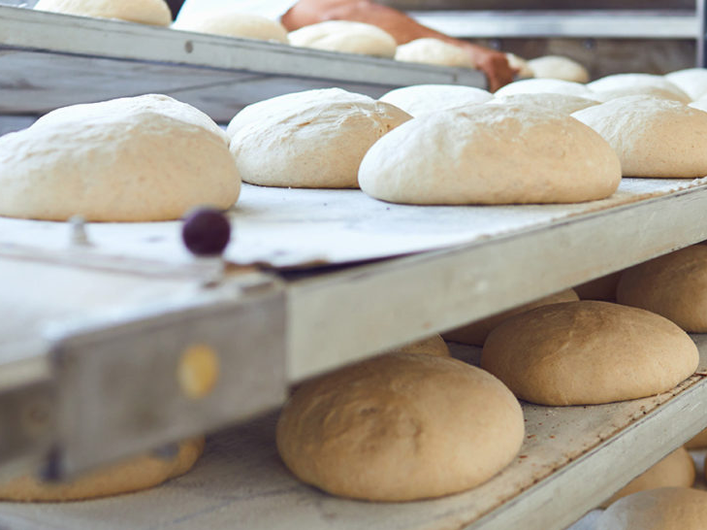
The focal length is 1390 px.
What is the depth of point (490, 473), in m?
1.130
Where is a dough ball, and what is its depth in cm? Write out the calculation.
Position in the image: (491, 158)
Opposite edges: (362, 162), (617, 158)
Apparent size = sqrt((617 - 362)^2 + (162 - 158)^2) = 255 px
Real size ≈ 22.0 cm
Depth = focal length * real size / apparent size = 1390 * 22.0 / 255 = 119.9 cm
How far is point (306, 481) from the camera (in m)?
1.132
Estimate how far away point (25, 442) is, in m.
0.766
